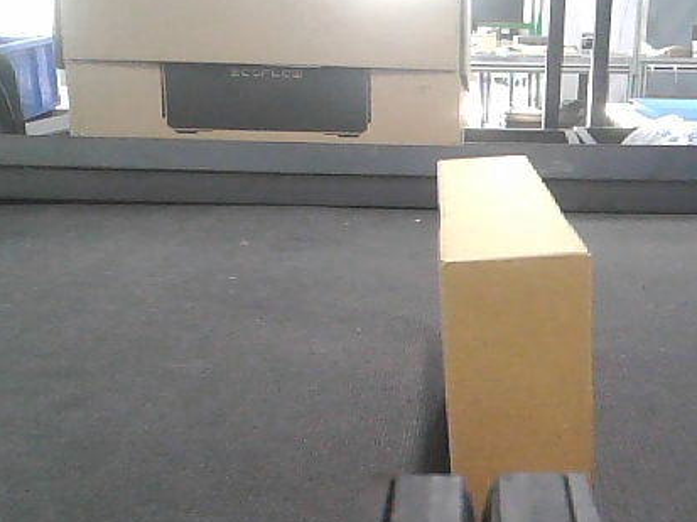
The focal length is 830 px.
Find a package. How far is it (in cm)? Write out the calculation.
Position in the image: (515, 320)
Opposite edges: (443, 334), (593, 326)
Apparent size = sqrt((593 - 443)^2 + (334 - 326)^2) = 150 px
Physical size ≈ 5.5 cm
Depth = focal length * physical size / apparent size = 830 * 5.5 / 150 = 30.4 cm
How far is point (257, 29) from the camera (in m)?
1.012
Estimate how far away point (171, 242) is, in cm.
87.4
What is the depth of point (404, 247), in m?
0.859
